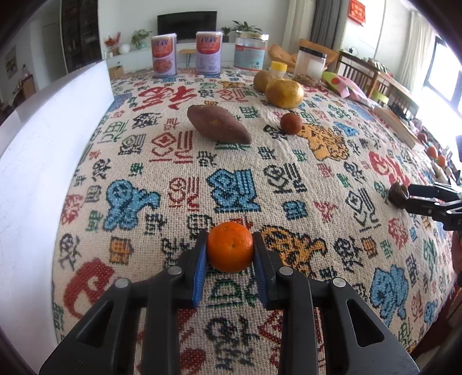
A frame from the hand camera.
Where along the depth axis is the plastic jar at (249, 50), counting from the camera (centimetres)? roughly 33.0 cm
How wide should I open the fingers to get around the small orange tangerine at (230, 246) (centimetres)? roughly 2.7 cm
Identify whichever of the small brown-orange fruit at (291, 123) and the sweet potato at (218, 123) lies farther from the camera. the small brown-orange fruit
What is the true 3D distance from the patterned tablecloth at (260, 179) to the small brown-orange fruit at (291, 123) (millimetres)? roughly 100 mm
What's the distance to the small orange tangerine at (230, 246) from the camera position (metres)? roughly 0.098 m
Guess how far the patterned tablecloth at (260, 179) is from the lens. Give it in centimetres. roughly 16.9 cm
